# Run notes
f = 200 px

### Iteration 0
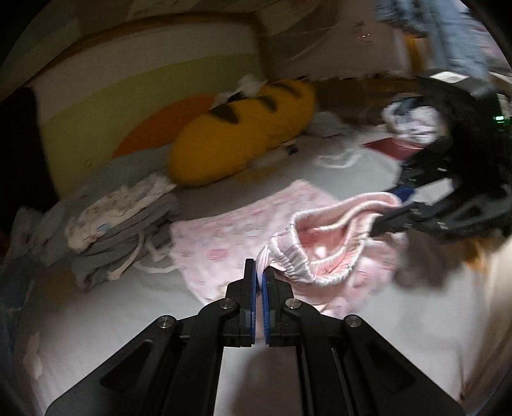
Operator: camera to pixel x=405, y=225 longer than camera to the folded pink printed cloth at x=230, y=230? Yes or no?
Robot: no
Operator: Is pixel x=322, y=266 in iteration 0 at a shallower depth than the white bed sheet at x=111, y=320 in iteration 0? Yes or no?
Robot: yes
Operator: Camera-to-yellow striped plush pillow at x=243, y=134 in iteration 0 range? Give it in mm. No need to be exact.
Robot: 539 millimetres

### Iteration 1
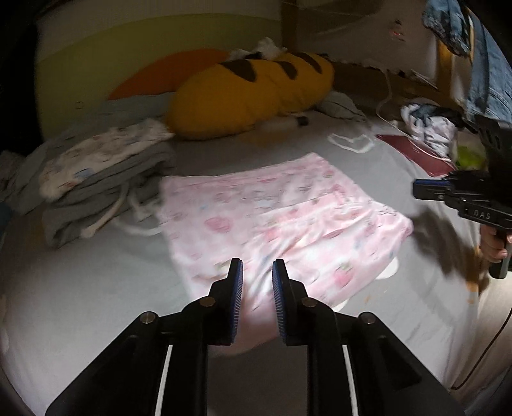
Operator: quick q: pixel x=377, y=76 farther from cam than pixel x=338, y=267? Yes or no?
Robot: yes
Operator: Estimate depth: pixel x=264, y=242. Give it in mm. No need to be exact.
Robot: 204 millimetres
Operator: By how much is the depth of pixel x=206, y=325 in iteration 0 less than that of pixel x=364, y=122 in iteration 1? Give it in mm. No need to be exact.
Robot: 517 millimetres
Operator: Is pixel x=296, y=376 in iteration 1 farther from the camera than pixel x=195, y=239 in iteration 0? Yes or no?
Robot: no
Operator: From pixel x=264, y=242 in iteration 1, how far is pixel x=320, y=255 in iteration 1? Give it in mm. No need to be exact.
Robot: 60 millimetres
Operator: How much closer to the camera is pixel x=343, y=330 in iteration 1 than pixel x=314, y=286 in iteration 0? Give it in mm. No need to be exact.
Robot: 67 millimetres
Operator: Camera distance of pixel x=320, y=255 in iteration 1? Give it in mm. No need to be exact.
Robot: 176 millimetres
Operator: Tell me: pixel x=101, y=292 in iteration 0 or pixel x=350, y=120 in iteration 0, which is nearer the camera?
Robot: pixel x=101, y=292 in iteration 0
